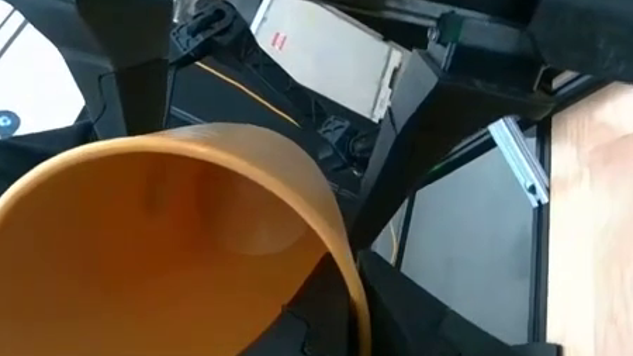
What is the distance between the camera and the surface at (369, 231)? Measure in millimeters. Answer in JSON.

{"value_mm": 146}

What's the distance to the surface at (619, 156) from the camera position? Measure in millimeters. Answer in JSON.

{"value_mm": 404}

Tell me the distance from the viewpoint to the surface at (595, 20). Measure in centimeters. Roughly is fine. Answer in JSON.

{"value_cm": 9}

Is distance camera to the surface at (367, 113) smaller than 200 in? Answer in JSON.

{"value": true}

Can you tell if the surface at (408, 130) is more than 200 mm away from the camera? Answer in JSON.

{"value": false}

